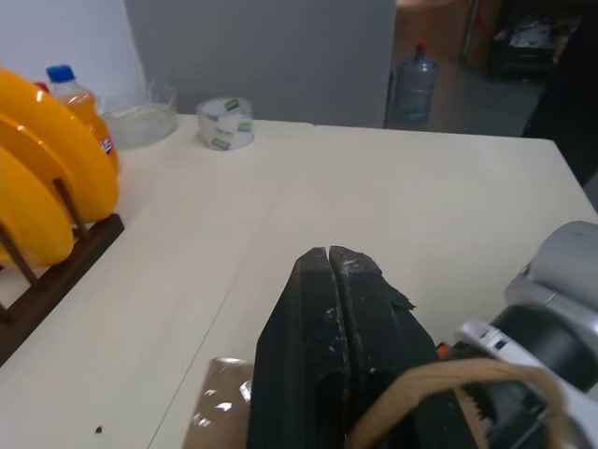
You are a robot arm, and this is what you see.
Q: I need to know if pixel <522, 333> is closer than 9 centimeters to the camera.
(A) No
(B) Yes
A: A
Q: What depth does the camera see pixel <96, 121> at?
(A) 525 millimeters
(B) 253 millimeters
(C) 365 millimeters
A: A
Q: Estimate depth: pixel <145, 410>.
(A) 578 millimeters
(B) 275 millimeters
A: B
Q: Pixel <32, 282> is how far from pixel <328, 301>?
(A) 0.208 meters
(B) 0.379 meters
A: B
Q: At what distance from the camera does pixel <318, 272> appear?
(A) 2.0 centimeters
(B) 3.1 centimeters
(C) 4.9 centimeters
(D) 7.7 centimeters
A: D
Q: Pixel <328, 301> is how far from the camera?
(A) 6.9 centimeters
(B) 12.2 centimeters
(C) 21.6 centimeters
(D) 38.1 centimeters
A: A
